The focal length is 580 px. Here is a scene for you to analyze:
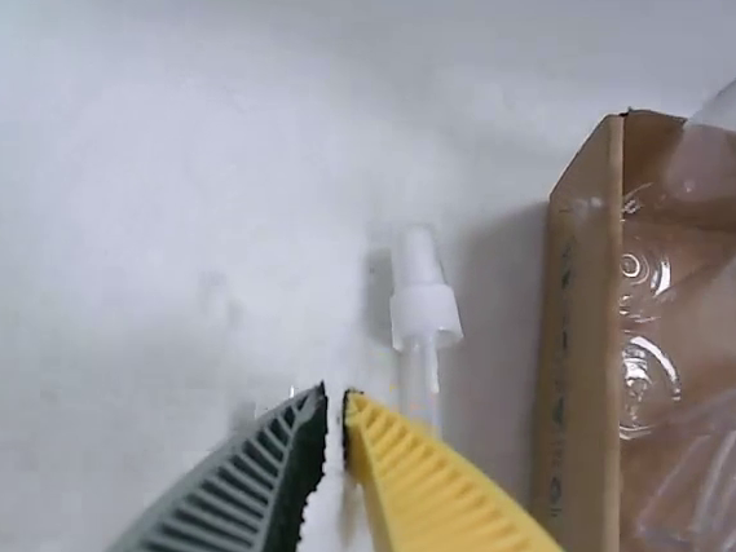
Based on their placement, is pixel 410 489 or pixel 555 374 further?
pixel 555 374

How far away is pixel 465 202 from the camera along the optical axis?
0.22 metres

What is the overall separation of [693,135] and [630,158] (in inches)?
0.78

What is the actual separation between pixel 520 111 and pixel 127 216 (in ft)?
0.51

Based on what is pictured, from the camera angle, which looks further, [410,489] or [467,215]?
[467,215]

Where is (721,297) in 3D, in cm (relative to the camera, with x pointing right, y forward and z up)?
(12.6, 20.8, -0.8)

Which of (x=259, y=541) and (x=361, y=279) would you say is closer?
(x=259, y=541)

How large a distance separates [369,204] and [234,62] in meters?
0.08

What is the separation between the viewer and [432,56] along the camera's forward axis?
0.795 feet

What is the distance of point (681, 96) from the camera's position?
0.813 feet

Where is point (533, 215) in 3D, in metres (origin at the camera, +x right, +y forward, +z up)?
(0.062, 0.219, 0.023)

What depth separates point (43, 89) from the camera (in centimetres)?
21.9

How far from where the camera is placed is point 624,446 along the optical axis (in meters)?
0.19

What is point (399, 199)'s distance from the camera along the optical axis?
216mm

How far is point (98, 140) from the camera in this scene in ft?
0.70

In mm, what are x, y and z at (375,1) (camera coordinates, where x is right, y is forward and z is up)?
(3, 250, 116)

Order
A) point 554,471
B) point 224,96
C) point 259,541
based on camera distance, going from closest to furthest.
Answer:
1. point 259,541
2. point 554,471
3. point 224,96

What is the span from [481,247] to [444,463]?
0.403ft

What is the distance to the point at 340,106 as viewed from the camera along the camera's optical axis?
22.9 cm

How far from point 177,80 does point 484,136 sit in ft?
0.39

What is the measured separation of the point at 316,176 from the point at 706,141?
5.19 inches

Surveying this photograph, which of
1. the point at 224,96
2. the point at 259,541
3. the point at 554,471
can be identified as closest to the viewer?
the point at 259,541

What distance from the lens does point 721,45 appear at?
261 mm
